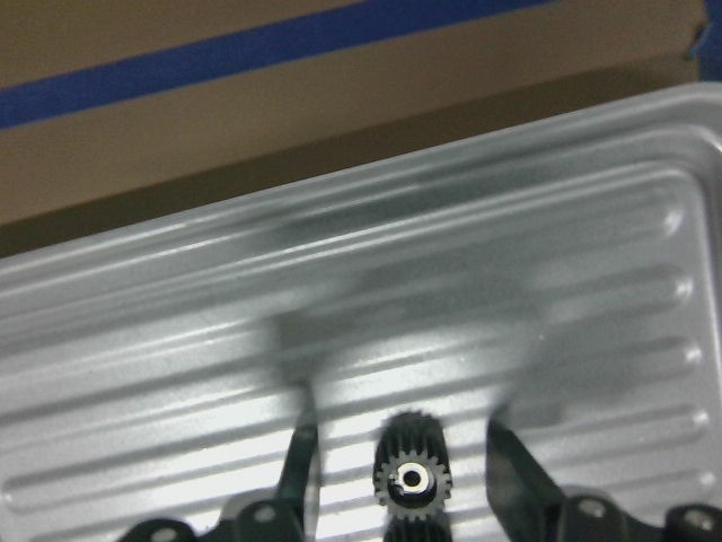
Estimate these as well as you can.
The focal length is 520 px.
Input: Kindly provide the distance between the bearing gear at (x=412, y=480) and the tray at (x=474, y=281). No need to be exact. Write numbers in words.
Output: fifty-nine millimetres
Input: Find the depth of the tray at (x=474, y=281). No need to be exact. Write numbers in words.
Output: one hundred forty-four millimetres
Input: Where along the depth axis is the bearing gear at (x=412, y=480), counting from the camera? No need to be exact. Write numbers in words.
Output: one hundred forty-nine millimetres
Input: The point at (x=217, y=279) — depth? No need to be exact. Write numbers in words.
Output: one hundred forty-seven millimetres
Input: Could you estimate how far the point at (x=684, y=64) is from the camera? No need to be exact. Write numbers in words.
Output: one hundred thirty-three millimetres
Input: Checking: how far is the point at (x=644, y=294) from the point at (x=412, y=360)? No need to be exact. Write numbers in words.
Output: sixty-six millimetres
